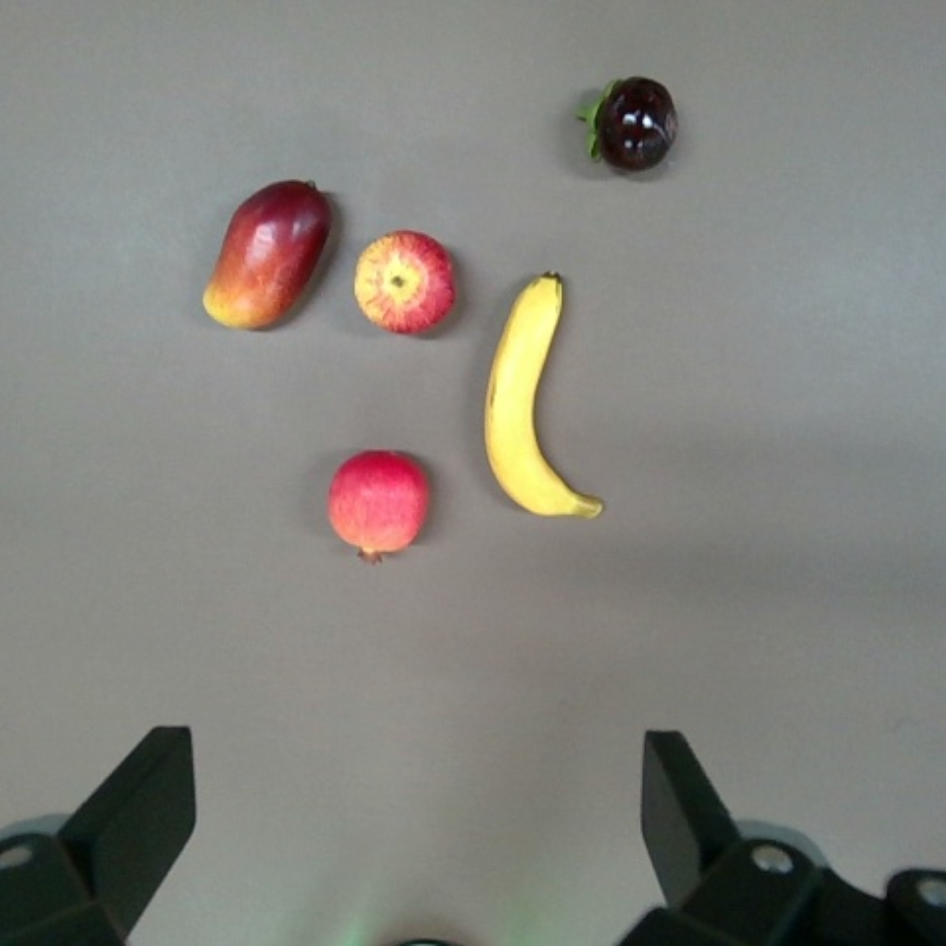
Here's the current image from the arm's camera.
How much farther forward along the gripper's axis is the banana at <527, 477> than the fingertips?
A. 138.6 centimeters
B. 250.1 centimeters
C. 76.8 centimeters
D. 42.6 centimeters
D
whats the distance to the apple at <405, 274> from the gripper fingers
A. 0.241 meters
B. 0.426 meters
B
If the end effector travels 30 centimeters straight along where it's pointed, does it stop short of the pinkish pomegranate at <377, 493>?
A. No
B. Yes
B
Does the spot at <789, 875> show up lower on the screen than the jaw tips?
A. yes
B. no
A
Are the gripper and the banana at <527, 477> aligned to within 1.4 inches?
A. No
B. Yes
A
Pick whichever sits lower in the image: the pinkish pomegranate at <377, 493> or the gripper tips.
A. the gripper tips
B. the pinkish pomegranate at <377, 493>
A
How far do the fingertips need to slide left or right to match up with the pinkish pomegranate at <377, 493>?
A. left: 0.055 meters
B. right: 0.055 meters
A
